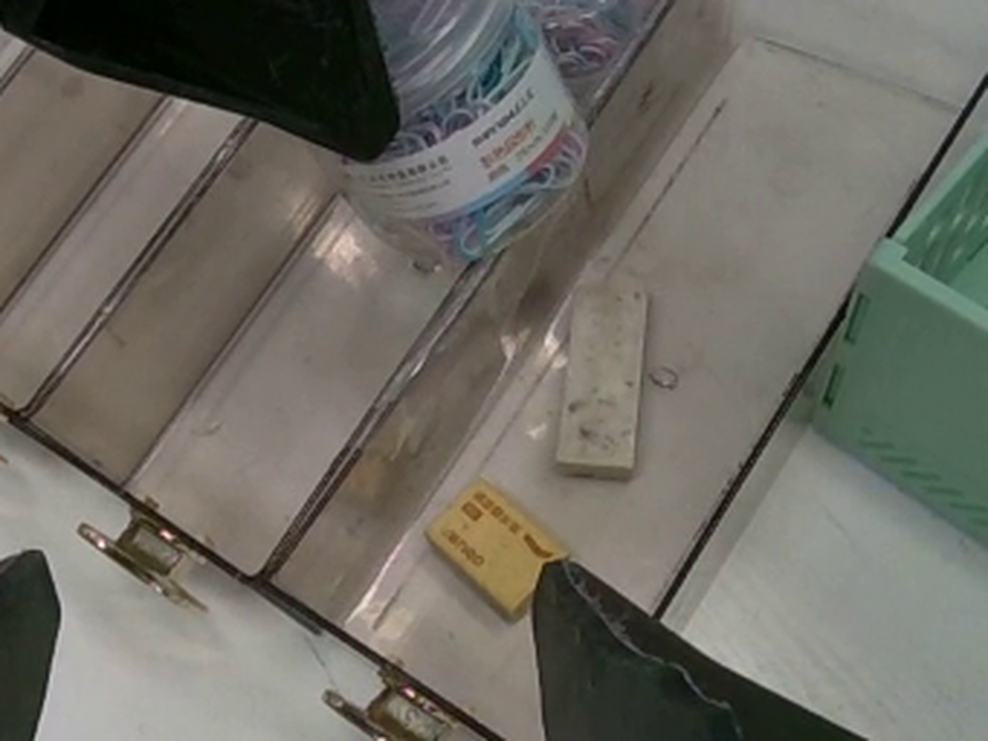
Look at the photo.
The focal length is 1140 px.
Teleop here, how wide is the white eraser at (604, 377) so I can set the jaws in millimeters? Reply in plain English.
The breadth of the white eraser at (604, 377) is about 21 millimeters.
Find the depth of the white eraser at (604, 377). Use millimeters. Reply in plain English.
The distance from the camera to the white eraser at (604, 377) comes out to 305 millimeters.
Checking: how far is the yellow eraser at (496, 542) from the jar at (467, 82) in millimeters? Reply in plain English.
In the real scene, the yellow eraser at (496, 542) and the jar are separated by 117 millimeters, point to point.
